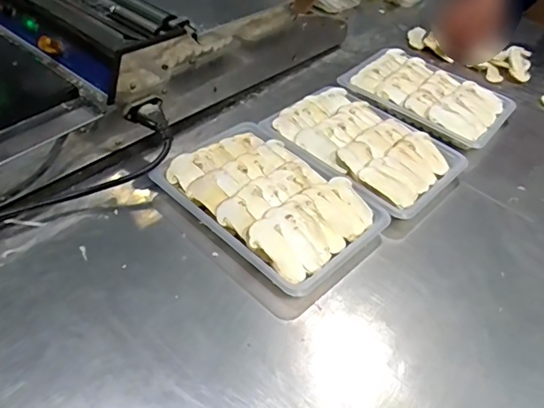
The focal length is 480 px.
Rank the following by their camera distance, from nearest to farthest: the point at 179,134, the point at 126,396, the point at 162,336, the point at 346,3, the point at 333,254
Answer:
the point at 126,396 < the point at 162,336 < the point at 333,254 < the point at 179,134 < the point at 346,3

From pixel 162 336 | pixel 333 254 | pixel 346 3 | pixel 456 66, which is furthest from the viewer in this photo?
pixel 346 3

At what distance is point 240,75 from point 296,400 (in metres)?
0.45

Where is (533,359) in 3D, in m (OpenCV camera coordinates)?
(0.220, 0.131, 0.400)

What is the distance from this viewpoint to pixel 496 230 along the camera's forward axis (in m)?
0.50

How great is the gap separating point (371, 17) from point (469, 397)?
71.7 cm

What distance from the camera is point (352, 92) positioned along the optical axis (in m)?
0.64

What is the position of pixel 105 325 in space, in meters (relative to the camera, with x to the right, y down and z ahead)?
(-0.135, 0.098, 0.383)

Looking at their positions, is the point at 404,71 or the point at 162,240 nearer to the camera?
the point at 162,240

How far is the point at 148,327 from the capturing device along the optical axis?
38.3 cm

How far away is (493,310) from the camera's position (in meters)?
0.43

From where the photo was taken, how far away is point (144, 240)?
45.0cm

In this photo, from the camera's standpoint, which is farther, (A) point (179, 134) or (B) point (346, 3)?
(B) point (346, 3)

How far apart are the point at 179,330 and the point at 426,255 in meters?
0.24

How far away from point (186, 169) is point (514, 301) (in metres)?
0.34

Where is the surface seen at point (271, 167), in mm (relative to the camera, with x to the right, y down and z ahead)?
(-1, -39, 501)

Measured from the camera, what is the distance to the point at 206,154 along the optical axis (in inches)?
20.06

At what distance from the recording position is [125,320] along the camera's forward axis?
1.271ft

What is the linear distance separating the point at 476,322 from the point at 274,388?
7.54 inches

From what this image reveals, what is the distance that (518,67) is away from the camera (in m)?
0.75

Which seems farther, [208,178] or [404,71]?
[404,71]

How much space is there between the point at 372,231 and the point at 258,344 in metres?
0.16

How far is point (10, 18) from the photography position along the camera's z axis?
60.3 centimetres
